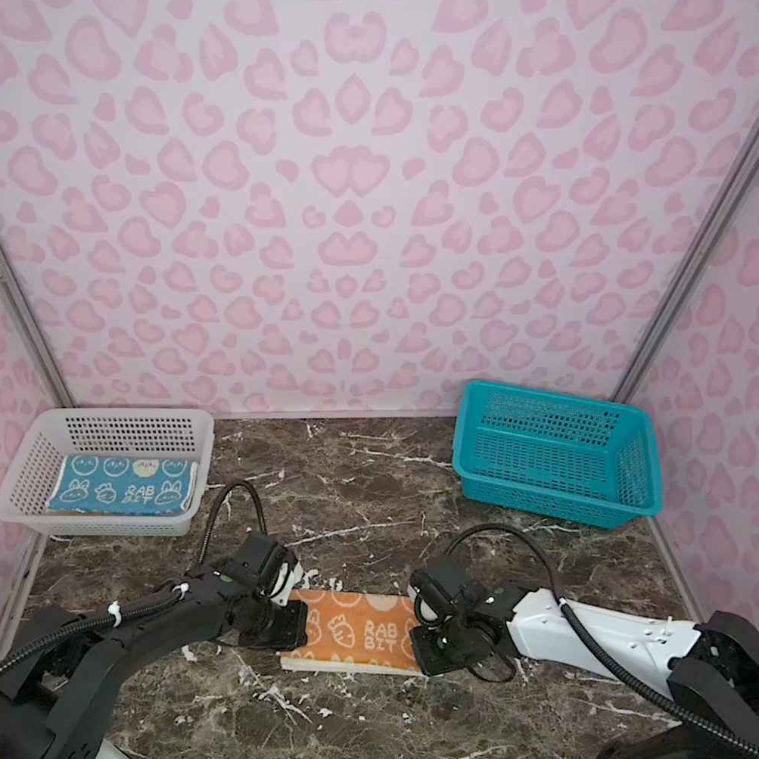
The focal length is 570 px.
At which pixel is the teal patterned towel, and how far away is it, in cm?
(82, 483), 107.1 cm
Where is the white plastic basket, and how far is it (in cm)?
(127, 470), 108.7 cm
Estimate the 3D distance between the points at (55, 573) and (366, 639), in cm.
55.5
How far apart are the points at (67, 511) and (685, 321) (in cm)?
118.4
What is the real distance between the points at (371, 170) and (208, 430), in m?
0.527
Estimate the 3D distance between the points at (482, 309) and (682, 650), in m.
0.746
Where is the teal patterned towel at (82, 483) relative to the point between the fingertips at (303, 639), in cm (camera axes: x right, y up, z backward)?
-42.2, 23.9, -18.5
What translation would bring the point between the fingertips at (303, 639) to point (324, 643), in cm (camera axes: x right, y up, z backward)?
3.2, -0.6, -0.2
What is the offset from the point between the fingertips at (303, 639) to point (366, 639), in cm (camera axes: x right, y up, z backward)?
9.9, -0.3, -1.0
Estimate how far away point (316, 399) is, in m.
1.237
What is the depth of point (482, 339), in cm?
113.0
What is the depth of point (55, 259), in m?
0.984
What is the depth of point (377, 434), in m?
1.198
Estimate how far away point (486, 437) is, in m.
1.197
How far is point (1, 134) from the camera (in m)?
0.837
